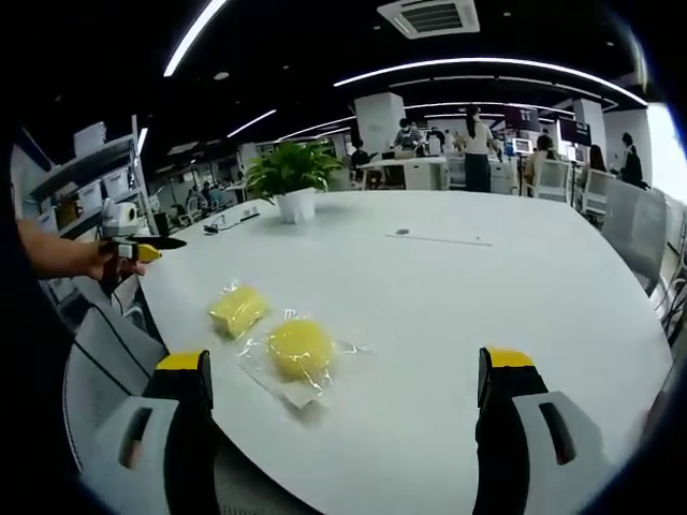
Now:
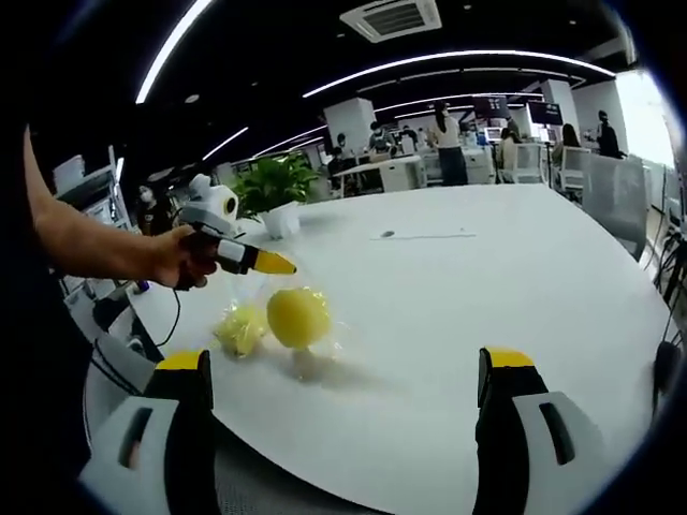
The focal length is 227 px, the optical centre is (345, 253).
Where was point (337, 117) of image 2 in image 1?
[367, 109]
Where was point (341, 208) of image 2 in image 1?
[360, 200]
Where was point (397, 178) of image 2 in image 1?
[420, 177]
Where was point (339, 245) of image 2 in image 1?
[352, 237]
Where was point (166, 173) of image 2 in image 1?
[190, 147]
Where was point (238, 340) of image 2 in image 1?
[231, 320]
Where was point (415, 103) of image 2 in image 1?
[447, 105]
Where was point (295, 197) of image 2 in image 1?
[313, 184]
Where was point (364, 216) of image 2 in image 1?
[381, 210]
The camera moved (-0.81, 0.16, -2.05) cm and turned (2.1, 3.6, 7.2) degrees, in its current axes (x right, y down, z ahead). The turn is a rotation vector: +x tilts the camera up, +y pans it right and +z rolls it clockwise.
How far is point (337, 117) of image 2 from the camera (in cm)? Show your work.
Same point in image 1: (367, 109)
Lens distortion: too large to triangulate
Depth by eye ≈ 504.7 cm
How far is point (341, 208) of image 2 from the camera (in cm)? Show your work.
Same point in image 1: (360, 200)
Lens distortion: small
With the camera's turn undone = (360, 200) rotated by (-2.1, -3.6, -7.2) degrees = (340, 208)
Shift in x = 340 − 341 = -1 px, too small to triangulate
Depth by eye ≈ 110.2 cm
